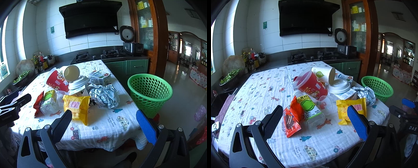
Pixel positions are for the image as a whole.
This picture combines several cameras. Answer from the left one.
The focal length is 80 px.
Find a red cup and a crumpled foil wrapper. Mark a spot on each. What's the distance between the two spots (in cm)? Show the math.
Red cup: pixel (57, 81), depth ≈ 28.5 cm
Crumpled foil wrapper: pixel (105, 96), depth ≈ 23.6 cm
Offset in the image plane ≈ 19.9 cm
Depth offset = 28.5 - 23.6 = 4.9 cm
Straight-line distance = sqrt(offset in the image plane^2 + depth offset^2) = sqrt(19.9^2 + 4.9^2) = 20.5 cm
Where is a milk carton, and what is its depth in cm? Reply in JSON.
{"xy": [99, 77], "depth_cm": 37.2}
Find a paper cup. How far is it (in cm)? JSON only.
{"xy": [71, 75], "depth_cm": 30.2}
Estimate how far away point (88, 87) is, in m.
0.266
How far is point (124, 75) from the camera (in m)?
1.059
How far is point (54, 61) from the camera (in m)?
1.092
